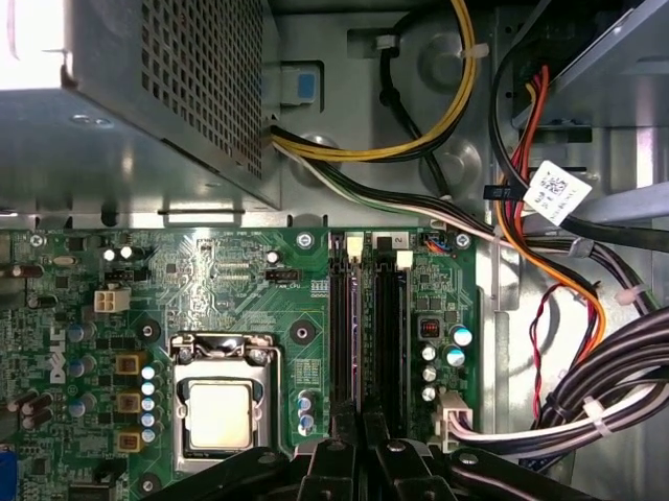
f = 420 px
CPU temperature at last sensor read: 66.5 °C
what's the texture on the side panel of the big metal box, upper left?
It's perforated with a grid of small holes.
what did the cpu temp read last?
66.5 °C
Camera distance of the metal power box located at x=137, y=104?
Looking through the camera, the metal power box located at x=137, y=104 is about 7.2 cm away.
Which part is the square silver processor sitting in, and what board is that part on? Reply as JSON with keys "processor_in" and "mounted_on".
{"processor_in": "metal-framed socket", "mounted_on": "green motherboard"}
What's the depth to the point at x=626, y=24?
From the look of it, the point at x=626, y=24 is 11.2 cm from the camera.
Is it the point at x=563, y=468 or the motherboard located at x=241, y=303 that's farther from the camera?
Of the point at x=563, y=468 and the motherboard located at x=241, y=303, the one farther from the camera is the motherboard located at x=241, y=303.
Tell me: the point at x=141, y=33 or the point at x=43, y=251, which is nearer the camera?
From the camera's viewpoint, the closer of the point at x=141, y=33 and the point at x=43, y=251 is the point at x=141, y=33.
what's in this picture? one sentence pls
A wrist-camera view into an open desktop PC case, with a green motherboard, a perforated metal box at the upper left, bundles of cables on the right and a black gripper at the bottom edge.
